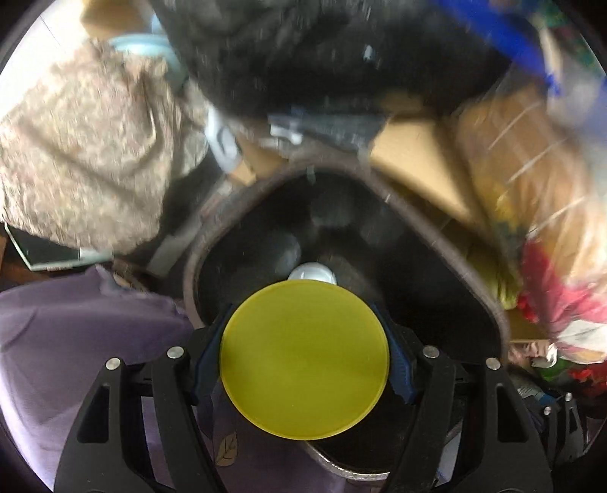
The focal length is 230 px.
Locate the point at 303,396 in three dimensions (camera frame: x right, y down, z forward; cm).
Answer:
(0.0, 6.1, 8.0)

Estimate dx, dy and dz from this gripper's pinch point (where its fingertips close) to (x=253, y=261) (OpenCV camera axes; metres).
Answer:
(-0.058, -0.016, 0.140)

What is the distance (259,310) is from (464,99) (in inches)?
10.39

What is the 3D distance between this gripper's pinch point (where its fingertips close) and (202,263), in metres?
0.120

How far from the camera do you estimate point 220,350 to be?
88 millimetres

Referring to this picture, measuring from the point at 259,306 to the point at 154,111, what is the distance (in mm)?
541

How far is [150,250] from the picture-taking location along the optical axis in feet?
2.168

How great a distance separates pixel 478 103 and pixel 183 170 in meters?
0.647

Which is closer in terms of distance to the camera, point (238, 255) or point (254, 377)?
point (254, 377)

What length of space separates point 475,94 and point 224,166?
72.0cm

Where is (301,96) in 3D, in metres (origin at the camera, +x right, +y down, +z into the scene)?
(-0.001, -0.142, 0.190)

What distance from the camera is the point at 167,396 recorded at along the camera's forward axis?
5.1 centimetres

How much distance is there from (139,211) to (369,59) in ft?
1.626

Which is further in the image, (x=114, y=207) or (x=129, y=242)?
(x=129, y=242)

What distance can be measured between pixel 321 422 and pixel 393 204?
0.170m

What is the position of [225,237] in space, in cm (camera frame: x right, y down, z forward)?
(-7.4, -0.7, 21.4)

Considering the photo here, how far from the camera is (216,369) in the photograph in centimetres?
8.3

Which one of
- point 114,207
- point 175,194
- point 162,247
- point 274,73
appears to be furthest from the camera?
point 162,247

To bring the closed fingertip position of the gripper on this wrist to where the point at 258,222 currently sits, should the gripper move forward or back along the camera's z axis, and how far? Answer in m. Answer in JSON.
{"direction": "forward", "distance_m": 0.102}

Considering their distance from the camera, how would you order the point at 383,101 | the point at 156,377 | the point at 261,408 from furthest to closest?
the point at 383,101 → the point at 261,408 → the point at 156,377

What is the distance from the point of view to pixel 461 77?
5.12 inches

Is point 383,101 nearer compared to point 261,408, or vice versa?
point 261,408

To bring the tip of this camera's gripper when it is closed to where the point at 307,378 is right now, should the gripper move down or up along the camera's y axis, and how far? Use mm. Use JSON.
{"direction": "down", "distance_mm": 19}

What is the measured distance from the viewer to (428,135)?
9.77 inches

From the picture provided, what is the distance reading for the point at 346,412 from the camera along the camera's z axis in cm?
7.7

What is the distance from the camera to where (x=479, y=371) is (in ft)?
0.198

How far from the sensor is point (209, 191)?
0.741 m
